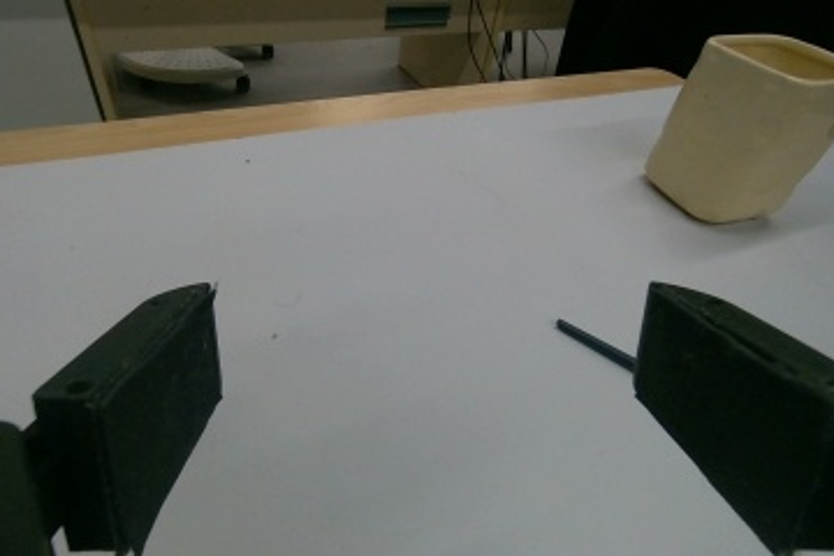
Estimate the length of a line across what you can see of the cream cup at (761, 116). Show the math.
Real span ≈ 13.8 cm
Endpoints: (710, 220), (799, 42)
Span in the image = √((799 − 710)² + (220 − 42)²) = 199 px
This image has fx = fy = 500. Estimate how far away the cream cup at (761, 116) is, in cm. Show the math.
Depth = focal length × real span ÷ span in the image = 500 × 13.8 ÷ 199 = 34.7 cm
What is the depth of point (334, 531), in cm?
19.3
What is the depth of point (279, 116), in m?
0.475
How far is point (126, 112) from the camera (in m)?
1.685
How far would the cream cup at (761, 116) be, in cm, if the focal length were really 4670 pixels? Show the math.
Depth = focal length × real span ÷ span in the image = 4670 × 13.8 ÷ 199 = 323.8 cm
